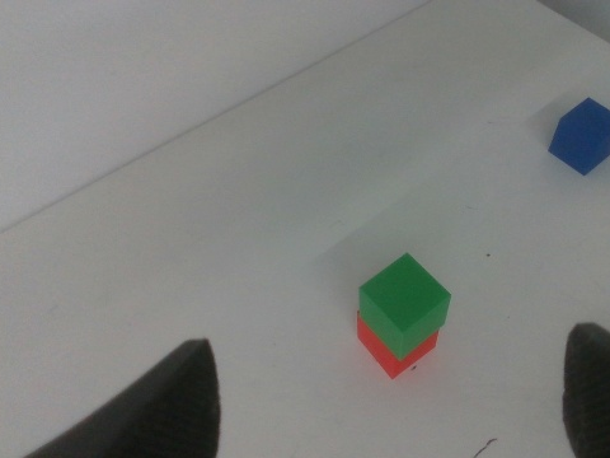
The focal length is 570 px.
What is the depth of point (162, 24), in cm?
56.1
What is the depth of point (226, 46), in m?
0.629
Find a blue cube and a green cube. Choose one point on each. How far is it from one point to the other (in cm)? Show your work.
Blue cube: at (590, 126), depth ≈ 61.5 cm
Green cube: at (404, 298), depth ≈ 42.2 cm
Difference in the image plane ≈ 26.1 cm
Depth difference = 61.5 - 42.2 = 19.3 cm
Straight-line distance = √(difference in the image plane² + depth difference²) = √(26.1² + 19.3²) = 32.5 cm
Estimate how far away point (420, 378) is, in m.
0.496
